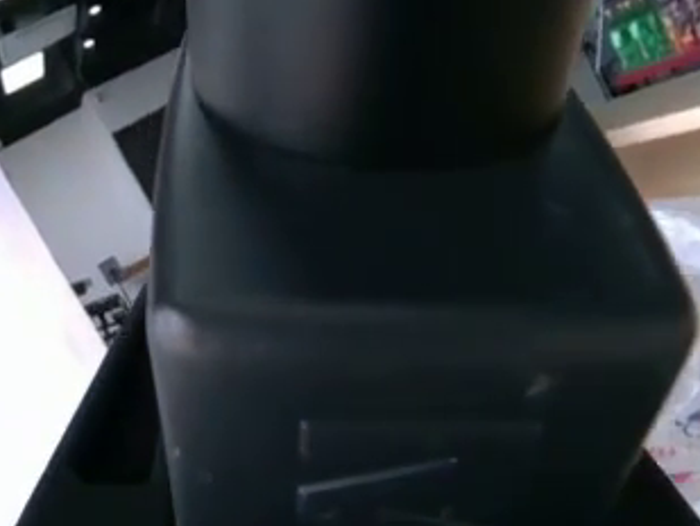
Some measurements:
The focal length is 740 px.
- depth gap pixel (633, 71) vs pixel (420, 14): 2401 millimetres
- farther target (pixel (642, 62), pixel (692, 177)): pixel (642, 62)
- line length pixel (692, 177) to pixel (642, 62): 1778 millimetres
